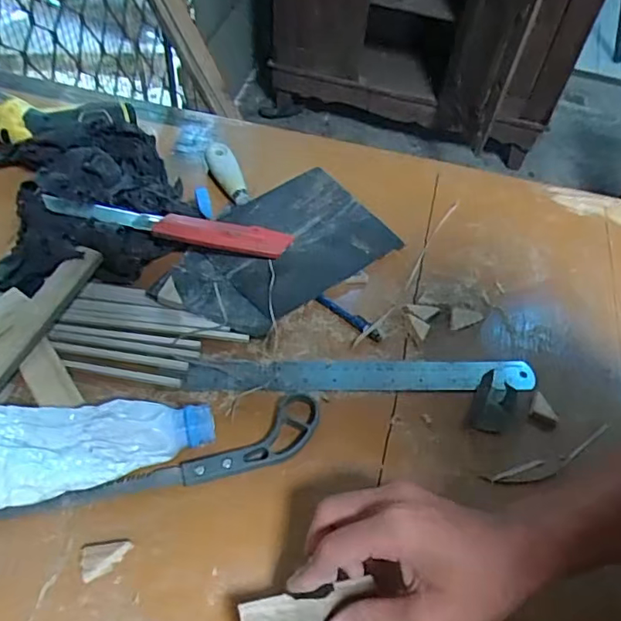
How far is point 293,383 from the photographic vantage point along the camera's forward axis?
1.521 feet

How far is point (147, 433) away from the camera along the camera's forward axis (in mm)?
390

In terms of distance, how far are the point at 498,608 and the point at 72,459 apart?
284 mm

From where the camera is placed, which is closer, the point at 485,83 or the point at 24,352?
the point at 24,352

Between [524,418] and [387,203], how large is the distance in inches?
12.63

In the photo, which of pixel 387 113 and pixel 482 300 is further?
pixel 387 113

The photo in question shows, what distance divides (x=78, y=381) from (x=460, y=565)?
31.8cm

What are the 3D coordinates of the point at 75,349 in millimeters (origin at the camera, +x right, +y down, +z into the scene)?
(-198, 33, 461)

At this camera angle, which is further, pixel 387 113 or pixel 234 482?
pixel 387 113

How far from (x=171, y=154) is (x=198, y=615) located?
49.1cm

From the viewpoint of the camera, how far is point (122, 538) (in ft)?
1.228

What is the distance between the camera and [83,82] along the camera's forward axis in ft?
4.192

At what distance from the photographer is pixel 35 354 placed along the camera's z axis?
44.2cm

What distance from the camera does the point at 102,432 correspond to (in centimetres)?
38.9

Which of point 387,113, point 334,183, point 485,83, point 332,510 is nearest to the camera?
point 332,510

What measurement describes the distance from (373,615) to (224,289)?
1.000 ft

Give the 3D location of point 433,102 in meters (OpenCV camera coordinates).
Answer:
(0.418, -0.706, 1.855)

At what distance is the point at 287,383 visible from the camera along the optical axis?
462mm

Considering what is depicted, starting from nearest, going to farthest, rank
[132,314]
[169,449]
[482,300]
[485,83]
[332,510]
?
1. [332,510]
2. [169,449]
3. [132,314]
4. [482,300]
5. [485,83]

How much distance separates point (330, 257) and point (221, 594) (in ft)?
1.042

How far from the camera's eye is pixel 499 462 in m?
0.435

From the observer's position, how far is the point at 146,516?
38.4 cm

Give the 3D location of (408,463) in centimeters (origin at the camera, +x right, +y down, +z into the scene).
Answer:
(7.8, 12.2, 43.5)
